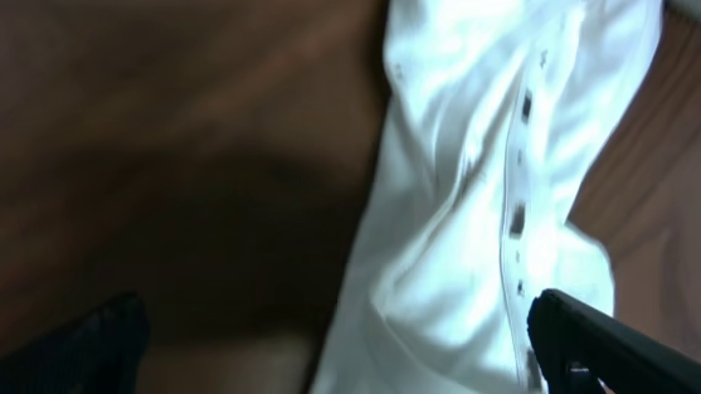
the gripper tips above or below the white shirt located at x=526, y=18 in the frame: Below
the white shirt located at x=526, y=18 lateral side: Right
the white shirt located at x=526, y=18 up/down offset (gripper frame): Up by 5.0 centimeters
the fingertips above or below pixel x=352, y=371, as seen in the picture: Above
